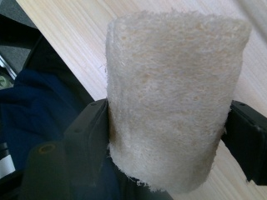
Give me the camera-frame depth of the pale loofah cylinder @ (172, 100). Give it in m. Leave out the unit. 0.068
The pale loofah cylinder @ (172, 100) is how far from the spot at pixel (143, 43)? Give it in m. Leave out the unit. 0.024
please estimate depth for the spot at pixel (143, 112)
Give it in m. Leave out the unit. 0.073
